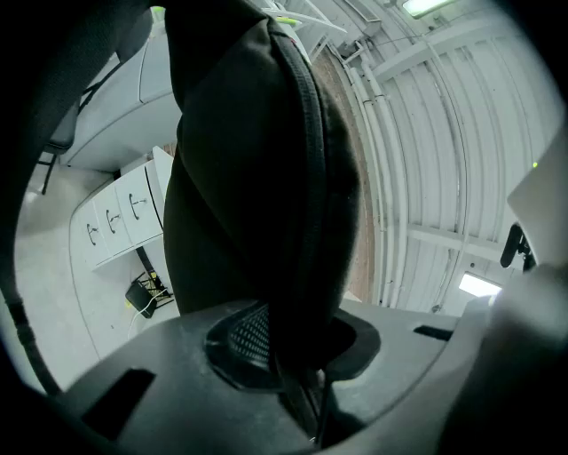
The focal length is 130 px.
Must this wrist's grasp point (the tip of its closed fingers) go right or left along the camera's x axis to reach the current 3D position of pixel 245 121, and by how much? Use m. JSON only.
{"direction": "left", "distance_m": 0.040}

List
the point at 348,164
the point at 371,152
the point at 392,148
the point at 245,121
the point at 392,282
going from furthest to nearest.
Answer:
the point at 392,282, the point at 371,152, the point at 392,148, the point at 245,121, the point at 348,164

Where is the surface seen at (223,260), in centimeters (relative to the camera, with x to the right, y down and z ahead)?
(-5.3, 3.0, 10.8)

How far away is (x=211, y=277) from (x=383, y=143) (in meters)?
1.858

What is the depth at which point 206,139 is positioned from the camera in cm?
9.9

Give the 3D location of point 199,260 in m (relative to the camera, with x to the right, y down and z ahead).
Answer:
(-0.082, 0.033, 0.114)

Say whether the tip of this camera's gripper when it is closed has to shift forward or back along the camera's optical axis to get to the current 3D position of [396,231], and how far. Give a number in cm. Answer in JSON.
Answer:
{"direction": "forward", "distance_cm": 140.1}

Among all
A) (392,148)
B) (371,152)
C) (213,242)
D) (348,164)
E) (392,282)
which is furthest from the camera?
(392,282)

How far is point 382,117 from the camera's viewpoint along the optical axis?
102.4 centimetres

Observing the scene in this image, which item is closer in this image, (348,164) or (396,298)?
(348,164)

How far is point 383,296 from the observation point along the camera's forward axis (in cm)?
195.9

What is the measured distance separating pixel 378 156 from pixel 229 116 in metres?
1.770

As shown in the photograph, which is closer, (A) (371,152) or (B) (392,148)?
(B) (392,148)

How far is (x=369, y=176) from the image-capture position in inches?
58.75

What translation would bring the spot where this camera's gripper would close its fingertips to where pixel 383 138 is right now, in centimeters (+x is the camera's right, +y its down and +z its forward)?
(111.1, -105.0, 103.5)

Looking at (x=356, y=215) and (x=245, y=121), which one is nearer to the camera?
(x=356, y=215)

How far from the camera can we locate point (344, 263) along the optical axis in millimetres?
70

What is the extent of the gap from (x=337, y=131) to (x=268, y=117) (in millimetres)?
56

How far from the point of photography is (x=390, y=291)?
185.9cm

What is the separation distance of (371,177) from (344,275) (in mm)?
1876

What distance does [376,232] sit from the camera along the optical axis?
1.709 m

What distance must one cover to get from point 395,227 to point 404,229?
0.397ft

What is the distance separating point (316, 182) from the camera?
0.070m

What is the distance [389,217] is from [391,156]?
77.1 centimetres

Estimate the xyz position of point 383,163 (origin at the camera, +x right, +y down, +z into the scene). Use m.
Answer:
(1.150, -0.735, 1.262)

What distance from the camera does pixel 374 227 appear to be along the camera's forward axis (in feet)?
5.552

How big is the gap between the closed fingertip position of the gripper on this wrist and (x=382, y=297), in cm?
288.5
